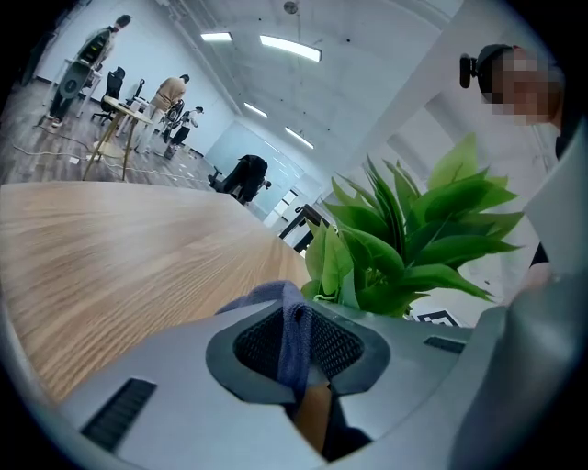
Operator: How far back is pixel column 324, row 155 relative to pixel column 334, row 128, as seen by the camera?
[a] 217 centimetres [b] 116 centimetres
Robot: b
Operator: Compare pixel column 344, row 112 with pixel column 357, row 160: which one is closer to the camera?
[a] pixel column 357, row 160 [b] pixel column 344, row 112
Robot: a
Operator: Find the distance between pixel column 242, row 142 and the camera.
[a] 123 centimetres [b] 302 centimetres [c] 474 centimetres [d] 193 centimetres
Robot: c
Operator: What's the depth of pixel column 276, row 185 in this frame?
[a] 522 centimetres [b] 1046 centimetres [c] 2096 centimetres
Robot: a
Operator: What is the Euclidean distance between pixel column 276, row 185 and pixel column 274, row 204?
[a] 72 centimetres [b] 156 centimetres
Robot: a
